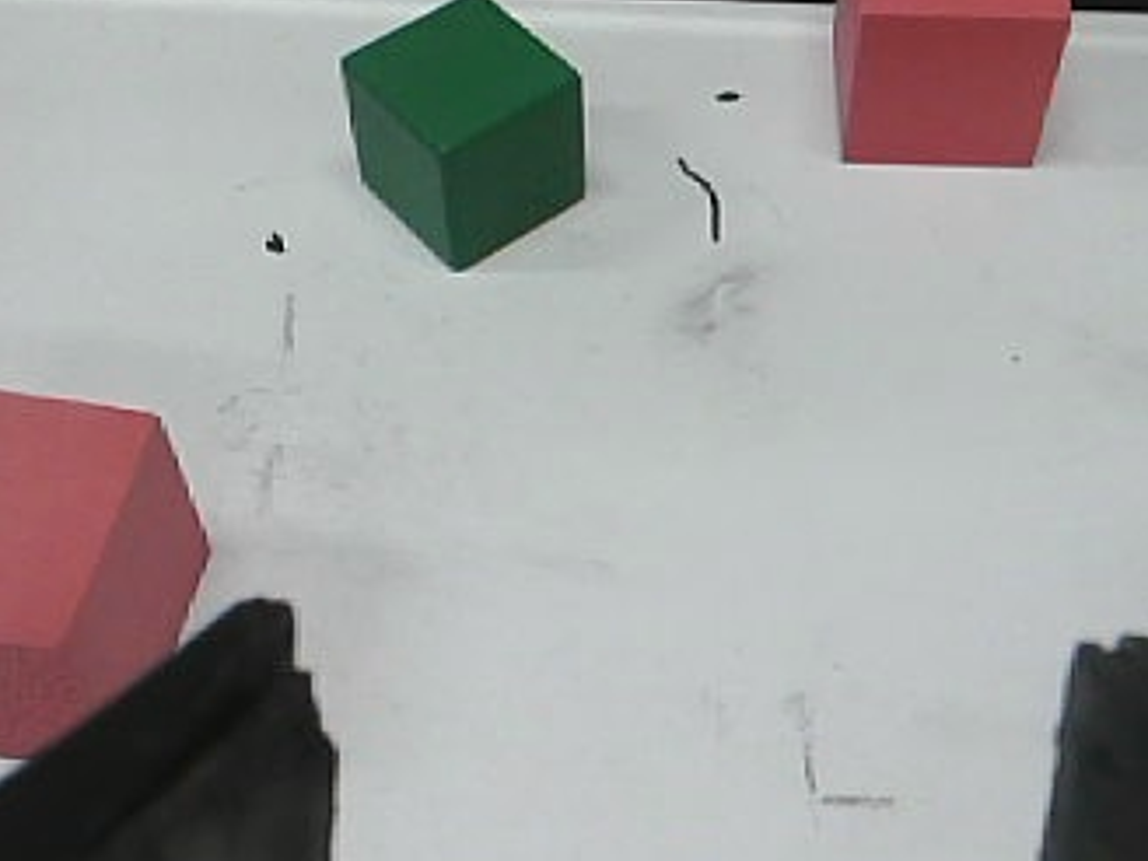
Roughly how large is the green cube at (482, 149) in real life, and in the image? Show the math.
Real span ≈ 6.4 cm
Opposite edges: (413, 23), (526, 228)
Span in pixels = sqrt((526 - 413)^2 + (228 - 23)^2) = 234 px
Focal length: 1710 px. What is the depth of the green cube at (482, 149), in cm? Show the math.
Distance from the camera = focal length * real span / span in pixels = 1710 * 6.4 / 234 = 46.8 cm
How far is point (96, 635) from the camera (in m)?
0.359
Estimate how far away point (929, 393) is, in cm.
46.4
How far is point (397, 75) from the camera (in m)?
0.461
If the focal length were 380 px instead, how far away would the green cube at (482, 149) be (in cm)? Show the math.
Distance from the camera = focal length * real span / span in pixels = 380 * 6.4 / 234 = 10.4 cm
